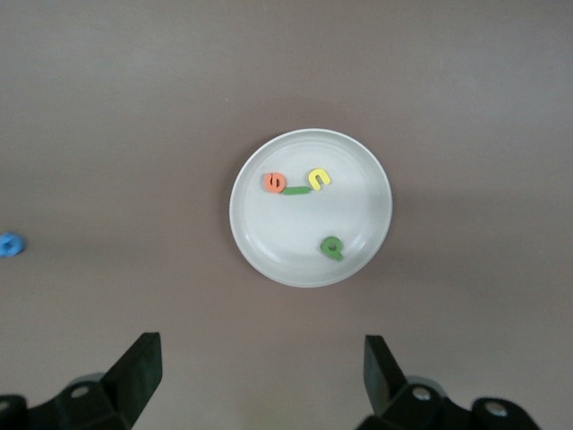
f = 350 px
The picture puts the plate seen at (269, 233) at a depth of 45.1 cm.
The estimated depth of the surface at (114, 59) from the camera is 38.3 cm.
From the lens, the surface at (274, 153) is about 41.8 cm away.
